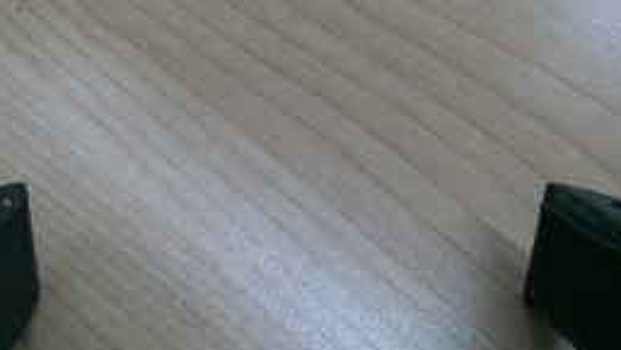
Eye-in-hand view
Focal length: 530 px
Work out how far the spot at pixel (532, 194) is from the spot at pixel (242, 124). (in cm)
6.2 centimetres

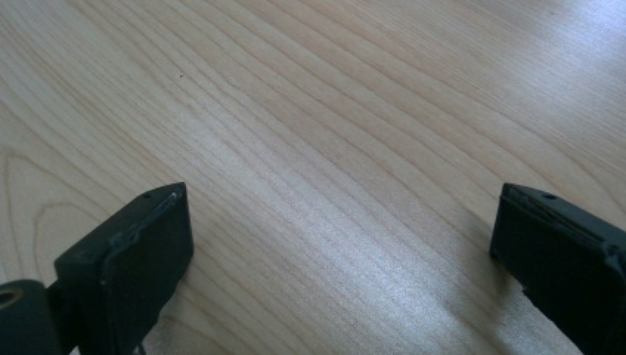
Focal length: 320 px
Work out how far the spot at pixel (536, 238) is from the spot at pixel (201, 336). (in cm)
8.7 centimetres

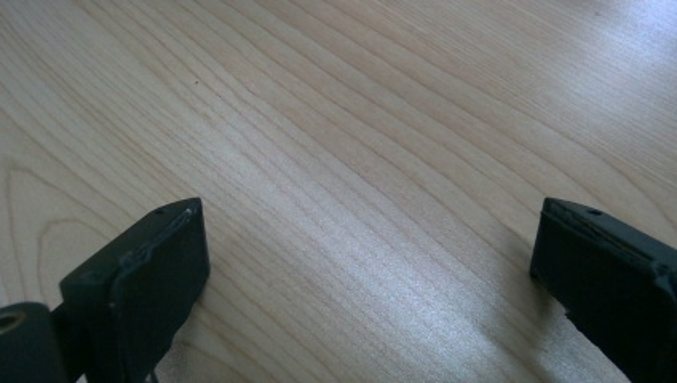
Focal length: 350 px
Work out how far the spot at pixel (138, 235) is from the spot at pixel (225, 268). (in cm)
3.3 centimetres

